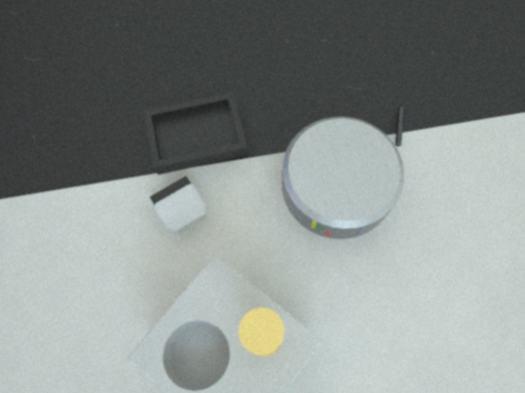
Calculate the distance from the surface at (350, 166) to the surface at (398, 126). 2.9 inches
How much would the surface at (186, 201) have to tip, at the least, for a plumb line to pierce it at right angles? 0 degrees
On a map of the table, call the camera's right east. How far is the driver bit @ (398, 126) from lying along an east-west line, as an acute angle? 80 degrees
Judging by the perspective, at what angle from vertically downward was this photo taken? 21 degrees
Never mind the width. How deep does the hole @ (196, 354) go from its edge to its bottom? 0.8 inches
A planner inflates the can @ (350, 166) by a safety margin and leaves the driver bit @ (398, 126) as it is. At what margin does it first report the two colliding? 0.6 inches
